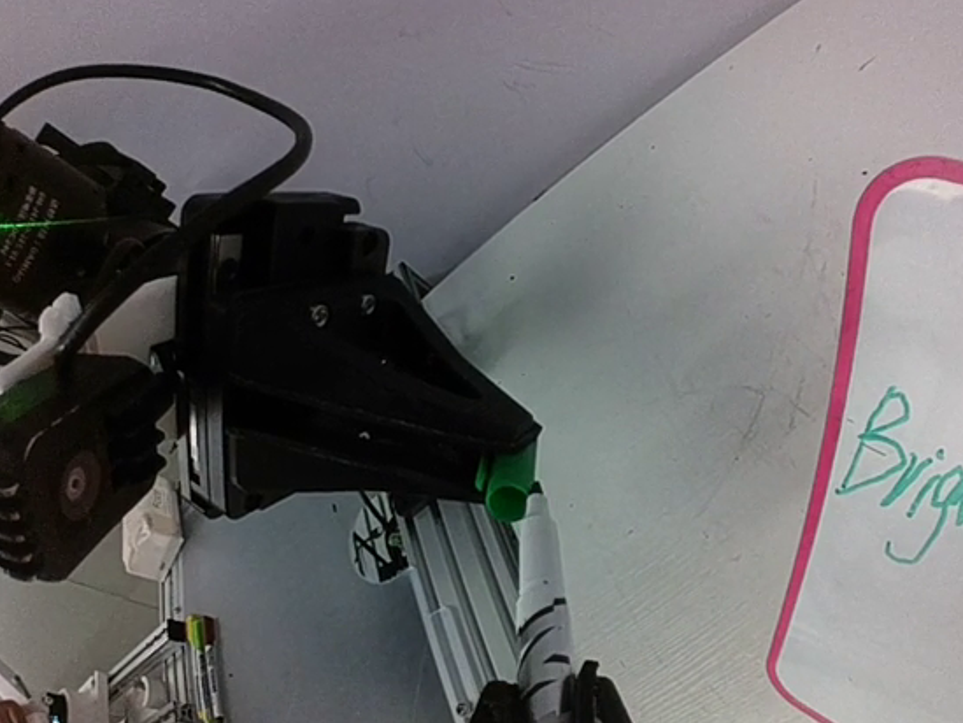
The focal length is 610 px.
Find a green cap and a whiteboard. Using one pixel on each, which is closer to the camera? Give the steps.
Green cap: pixel (506, 478), depth ≈ 14.1 cm
Whiteboard: pixel (949, 627), depth ≈ 18.7 cm
Comparison: 14.1 < 18.7
Answer: green cap
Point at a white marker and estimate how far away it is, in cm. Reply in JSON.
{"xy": [544, 611], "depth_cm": 10.2}
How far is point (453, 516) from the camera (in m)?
0.501
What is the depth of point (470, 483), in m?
0.149
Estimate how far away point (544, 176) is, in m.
0.659
